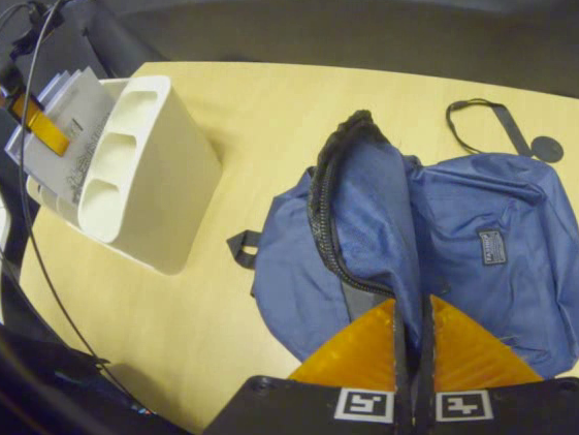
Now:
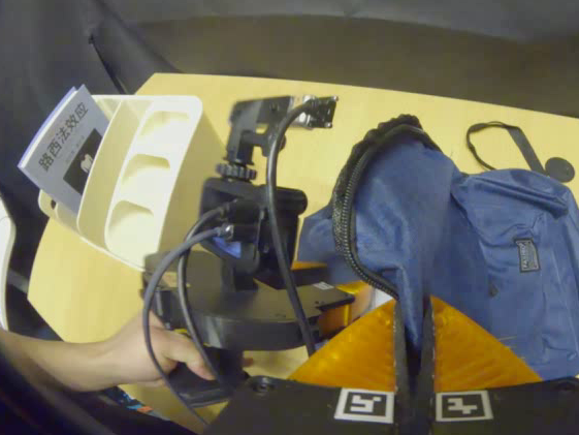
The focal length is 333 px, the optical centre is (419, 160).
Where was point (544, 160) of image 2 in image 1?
[530, 140]
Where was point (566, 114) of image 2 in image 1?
[554, 91]
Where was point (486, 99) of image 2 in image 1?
[467, 76]
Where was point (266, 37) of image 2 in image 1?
[247, 21]
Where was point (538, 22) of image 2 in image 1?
out of view
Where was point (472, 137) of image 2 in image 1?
[452, 116]
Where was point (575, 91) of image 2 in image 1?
[562, 68]
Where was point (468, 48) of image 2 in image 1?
[444, 23]
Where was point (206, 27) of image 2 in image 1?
[191, 14]
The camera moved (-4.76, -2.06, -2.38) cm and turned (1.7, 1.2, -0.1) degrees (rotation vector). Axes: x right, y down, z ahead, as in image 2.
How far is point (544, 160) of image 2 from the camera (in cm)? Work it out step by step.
Match in image 1: (530, 140)
Lens distortion: too large to triangulate
Depth by eye ≈ 52.7 cm
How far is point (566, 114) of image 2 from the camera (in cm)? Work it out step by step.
Match in image 1: (554, 91)
Lens distortion: too large to triangulate
Depth by eye ≈ 58.9 cm
